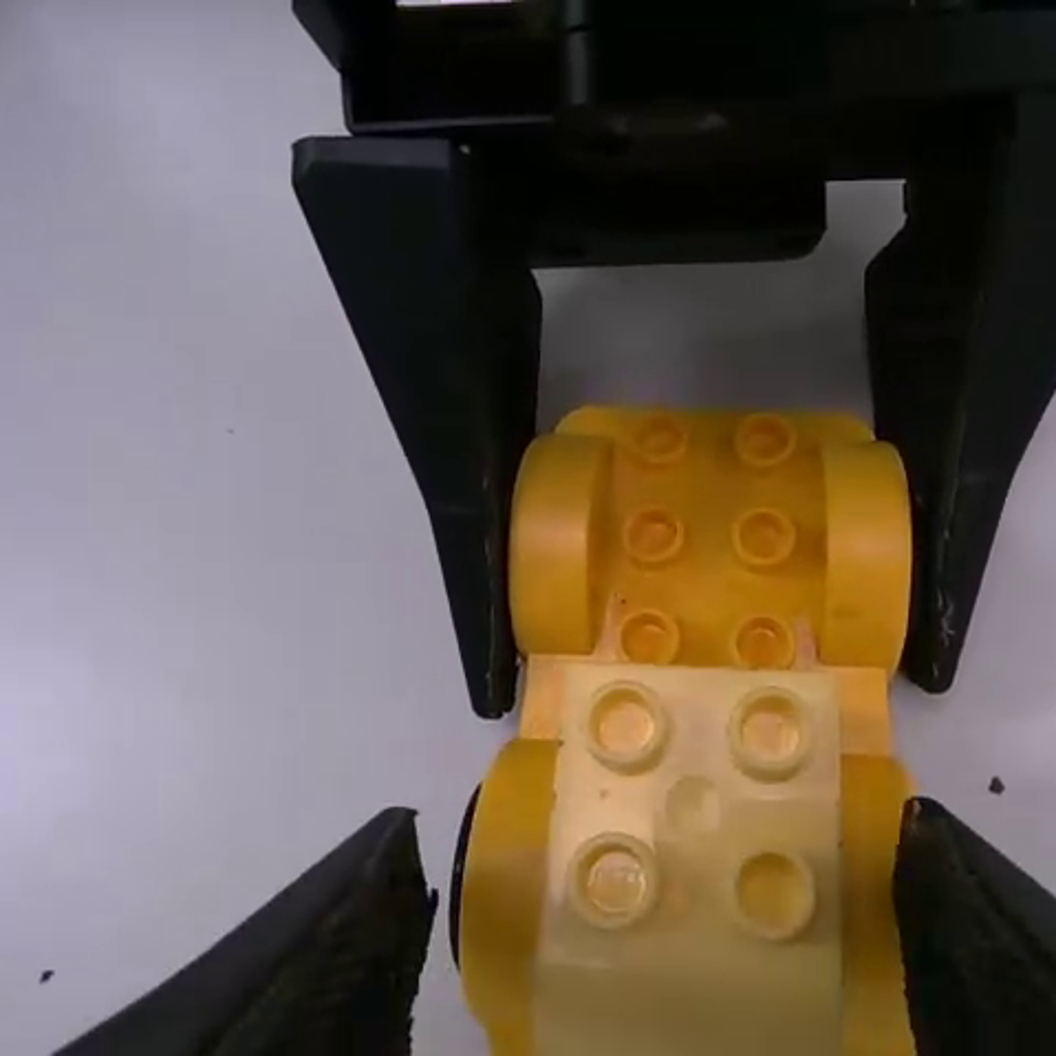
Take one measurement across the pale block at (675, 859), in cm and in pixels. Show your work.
Actual size ≈ 3.4 cm
Opposite edges: (550, 859), (838, 859)
Size in the image = 838 - 550 = 288 px
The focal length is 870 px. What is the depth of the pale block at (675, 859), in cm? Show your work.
Distance = focal length × actual size / size in the image = 870 × 3.4 / 288 = 10.3 cm
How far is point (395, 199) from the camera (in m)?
0.098
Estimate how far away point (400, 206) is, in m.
0.099
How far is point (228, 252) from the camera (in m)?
0.189
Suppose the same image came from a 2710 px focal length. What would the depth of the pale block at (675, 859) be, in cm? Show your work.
Distance = focal length × actual size / size in the image = 2710 × 3.4 / 288 = 32.0 cm
